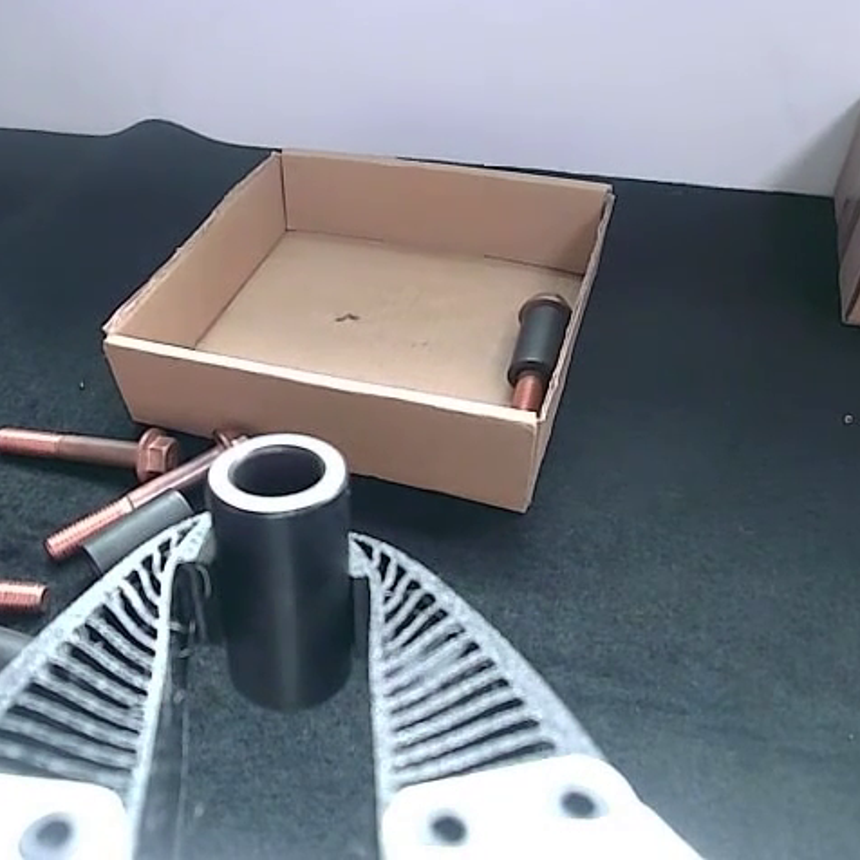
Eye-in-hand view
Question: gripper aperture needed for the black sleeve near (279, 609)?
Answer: 2.0 centimetres

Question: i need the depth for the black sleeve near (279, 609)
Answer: 11.6 centimetres

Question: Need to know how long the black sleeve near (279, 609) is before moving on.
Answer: 4.2 centimetres

